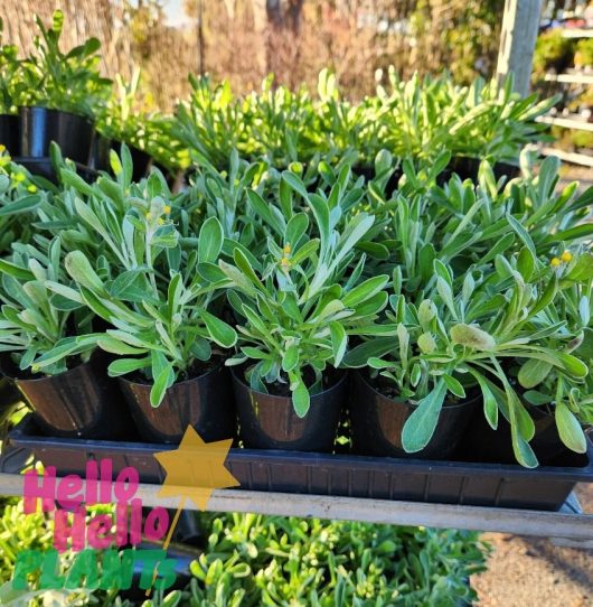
The pot rim near [289, 398] sits 495 mm from the camera.
The distance from the camera to the black plastic pot near [393, 419] is 501 mm.
Between the potted plant near [300, 319] and the spot at [24, 457], the greater distance from the camera belongs to the spot at [24, 457].
The spot at [517, 310] lies at roughly 456 mm from the camera.
From where the picture was taken, the spot at [65, 454] is about 530 mm away.
The z-distance from the camera to the spot at [466, 193] is 570 mm.
The Euclidean distance from the potted plant near [300, 319] to the black plastic pot near [393, 419] measures 88 mm.
The 3D distance between the spot at [466, 193] and the pot rim near [289, 398] comes to 200 mm.
